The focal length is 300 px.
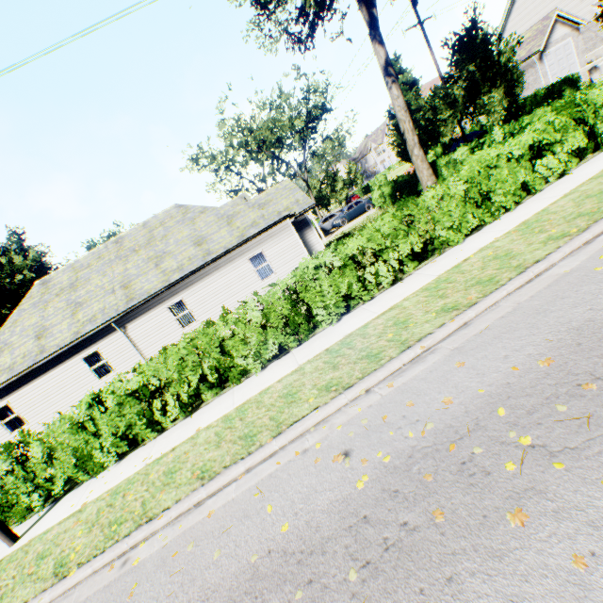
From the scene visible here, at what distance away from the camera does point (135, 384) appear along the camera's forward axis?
24.7ft

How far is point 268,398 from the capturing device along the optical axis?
6.37 meters

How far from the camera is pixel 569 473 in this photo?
8.38 ft

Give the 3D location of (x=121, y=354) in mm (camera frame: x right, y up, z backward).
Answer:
(-9570, -2824, -15992)

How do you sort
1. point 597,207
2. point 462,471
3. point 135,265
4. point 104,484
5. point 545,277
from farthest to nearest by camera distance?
point 135,265 → point 104,484 → point 597,207 → point 545,277 → point 462,471

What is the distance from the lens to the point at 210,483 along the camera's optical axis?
482 centimetres

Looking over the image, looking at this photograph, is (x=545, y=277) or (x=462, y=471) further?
(x=545, y=277)

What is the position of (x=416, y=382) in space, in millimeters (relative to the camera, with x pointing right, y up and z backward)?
(1744, -1231, -4555)

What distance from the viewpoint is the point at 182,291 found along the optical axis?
16.1 metres

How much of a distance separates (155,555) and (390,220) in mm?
8442

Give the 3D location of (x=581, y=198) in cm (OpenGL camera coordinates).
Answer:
(646, 238, -695)

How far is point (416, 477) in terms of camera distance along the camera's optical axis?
324 centimetres

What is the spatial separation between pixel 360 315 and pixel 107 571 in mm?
6497

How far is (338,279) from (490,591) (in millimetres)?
6387

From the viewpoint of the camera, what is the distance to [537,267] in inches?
212

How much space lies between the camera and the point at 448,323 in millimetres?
5285

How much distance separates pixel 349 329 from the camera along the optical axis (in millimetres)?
7328

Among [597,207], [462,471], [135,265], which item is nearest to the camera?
[462,471]

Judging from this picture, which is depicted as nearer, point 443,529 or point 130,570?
point 443,529

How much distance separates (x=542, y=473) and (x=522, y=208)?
8.10 meters

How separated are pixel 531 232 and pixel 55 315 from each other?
845 inches

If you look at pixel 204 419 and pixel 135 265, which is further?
pixel 135 265

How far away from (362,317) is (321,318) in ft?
3.84
